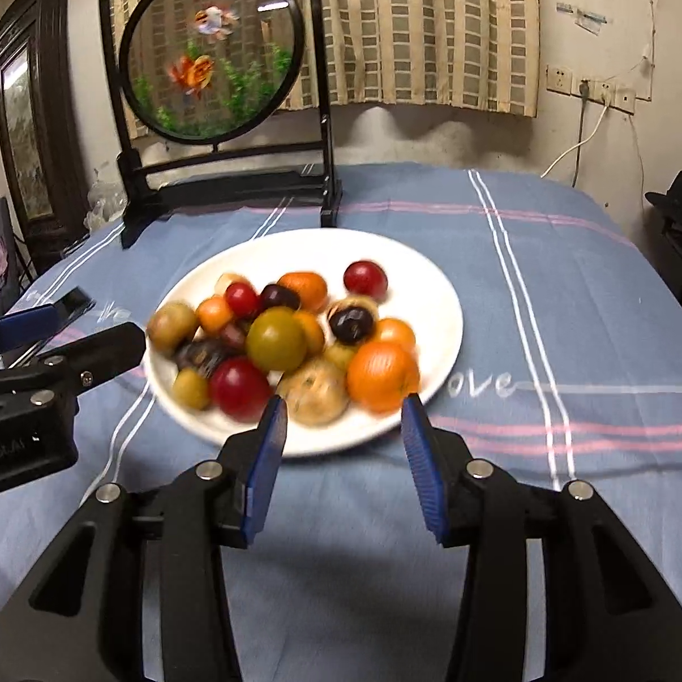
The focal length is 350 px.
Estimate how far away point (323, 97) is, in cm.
39.5
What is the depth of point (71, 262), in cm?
43.0
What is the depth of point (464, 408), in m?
0.219
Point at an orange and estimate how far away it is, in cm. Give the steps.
Pixel: (382, 374)
Edge pixels: (362, 406), (404, 348)
Size in the image = sqrt((404 - 362)^2 + (406 - 348)^2) = 72 px
Actual size ≈ 4.3 cm
Depth = focal length * actual size / size in the image = 350 * 4.3 / 72 = 20.9 cm
